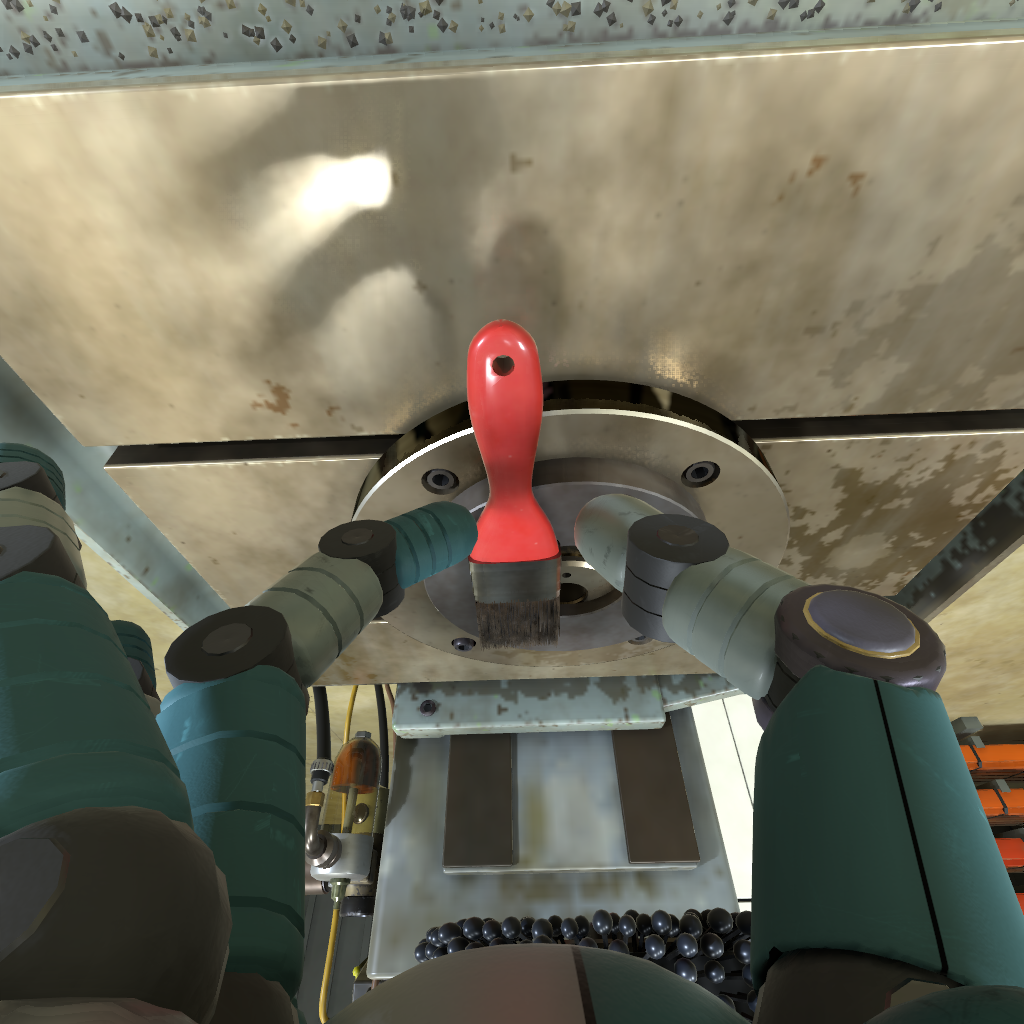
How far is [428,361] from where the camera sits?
10.21 inches

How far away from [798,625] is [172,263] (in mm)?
272

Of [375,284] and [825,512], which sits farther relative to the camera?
[825,512]

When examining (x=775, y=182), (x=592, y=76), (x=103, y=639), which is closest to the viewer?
(x=103, y=639)

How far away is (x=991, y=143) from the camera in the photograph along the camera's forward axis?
0.192 meters

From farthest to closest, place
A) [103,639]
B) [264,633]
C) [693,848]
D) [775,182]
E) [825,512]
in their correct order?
[693,848] > [825,512] > [775,182] > [264,633] > [103,639]

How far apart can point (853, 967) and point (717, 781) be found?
8.762ft

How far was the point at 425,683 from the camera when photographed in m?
0.596

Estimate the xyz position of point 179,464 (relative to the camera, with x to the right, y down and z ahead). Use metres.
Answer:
(-0.203, -0.029, 0.313)

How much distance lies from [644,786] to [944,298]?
50.1 cm

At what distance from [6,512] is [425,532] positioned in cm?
10.7

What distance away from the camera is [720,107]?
0.598ft

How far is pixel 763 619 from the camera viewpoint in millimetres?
131

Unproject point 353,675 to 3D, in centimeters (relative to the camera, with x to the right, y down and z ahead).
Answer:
(-17.2, 17.7, 55.4)

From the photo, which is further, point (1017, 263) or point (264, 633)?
point (1017, 263)

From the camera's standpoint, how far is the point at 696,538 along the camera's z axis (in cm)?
16.1

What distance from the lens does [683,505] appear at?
0.269 meters

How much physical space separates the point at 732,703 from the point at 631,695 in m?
2.294

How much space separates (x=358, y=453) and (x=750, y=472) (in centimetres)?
22.6

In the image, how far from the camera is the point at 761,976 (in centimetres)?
8.1

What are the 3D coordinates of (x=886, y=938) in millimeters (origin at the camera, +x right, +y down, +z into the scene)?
(49, 56, 67)

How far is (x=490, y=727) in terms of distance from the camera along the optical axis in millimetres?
565

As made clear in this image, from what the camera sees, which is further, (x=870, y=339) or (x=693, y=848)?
(x=693, y=848)
